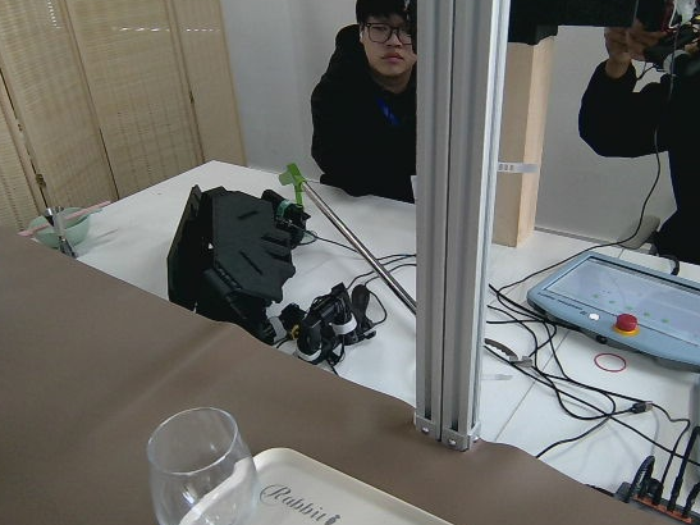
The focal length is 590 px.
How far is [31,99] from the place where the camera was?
178.6 cm

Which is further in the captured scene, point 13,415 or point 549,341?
point 549,341

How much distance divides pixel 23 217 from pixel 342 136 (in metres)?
1.043

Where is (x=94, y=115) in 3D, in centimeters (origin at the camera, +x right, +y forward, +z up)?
(-91.2, 209.8, 52.2)

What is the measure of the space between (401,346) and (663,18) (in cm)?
65.9

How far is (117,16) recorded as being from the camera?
2089mm

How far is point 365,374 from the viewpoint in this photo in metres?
0.910

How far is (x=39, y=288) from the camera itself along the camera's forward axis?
1.001 meters

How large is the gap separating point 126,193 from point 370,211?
1.266 meters

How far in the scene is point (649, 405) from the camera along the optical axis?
0.819 m

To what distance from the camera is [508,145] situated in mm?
1145

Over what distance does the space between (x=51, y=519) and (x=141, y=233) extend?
891 millimetres

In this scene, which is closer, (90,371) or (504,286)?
(90,371)

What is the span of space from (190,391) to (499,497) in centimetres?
39.4

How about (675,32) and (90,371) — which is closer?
(90,371)

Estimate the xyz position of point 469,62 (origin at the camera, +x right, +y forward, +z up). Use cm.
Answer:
(8.8, 44.6, 14.9)

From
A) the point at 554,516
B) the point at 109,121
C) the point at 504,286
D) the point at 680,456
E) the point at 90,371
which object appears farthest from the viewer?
the point at 109,121

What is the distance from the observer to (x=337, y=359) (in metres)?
0.930

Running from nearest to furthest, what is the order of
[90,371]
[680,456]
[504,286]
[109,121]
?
[680,456], [90,371], [504,286], [109,121]

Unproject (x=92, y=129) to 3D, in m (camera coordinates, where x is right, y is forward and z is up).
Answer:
(-0.918, 2.099, 0.473)

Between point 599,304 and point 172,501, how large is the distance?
0.798 m

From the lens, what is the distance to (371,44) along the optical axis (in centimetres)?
133.9

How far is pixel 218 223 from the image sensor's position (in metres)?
1.014
